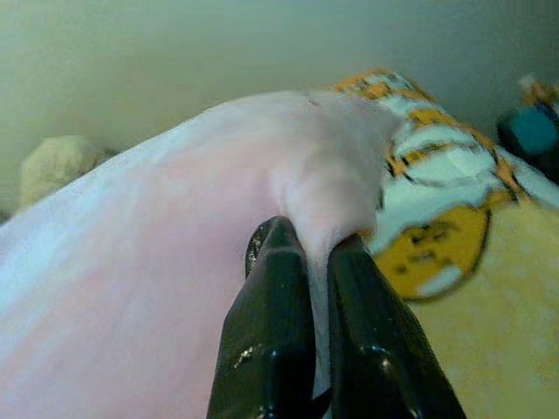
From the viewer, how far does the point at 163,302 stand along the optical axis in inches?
4.38

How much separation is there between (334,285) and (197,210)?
7.3cm

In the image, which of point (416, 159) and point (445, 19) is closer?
point (416, 159)

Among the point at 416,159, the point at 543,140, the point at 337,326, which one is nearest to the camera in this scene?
the point at 337,326

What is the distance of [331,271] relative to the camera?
0.07m

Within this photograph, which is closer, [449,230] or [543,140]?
[449,230]

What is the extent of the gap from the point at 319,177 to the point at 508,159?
1.425 ft

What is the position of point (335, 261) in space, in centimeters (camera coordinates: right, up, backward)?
(1.2, -1.1, -7.4)

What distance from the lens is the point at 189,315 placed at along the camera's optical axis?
0.344 ft

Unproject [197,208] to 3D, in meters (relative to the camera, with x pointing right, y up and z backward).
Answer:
(-0.030, 0.000, -0.130)

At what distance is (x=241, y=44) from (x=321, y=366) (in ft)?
3.34

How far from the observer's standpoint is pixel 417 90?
2.520ft

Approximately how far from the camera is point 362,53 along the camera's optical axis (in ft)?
3.08

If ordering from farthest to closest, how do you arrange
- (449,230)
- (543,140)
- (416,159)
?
(543,140), (416,159), (449,230)

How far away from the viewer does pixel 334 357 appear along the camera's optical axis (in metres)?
0.07

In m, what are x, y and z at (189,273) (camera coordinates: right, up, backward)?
(-0.030, -0.021, -0.116)

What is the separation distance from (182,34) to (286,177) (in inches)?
39.29

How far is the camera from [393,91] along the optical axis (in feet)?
2.45

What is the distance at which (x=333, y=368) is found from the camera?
67 mm

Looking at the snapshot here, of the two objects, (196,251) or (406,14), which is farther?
(406,14)

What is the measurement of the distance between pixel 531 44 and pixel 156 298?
112.2 centimetres

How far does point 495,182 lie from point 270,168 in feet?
1.17

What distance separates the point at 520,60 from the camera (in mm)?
916
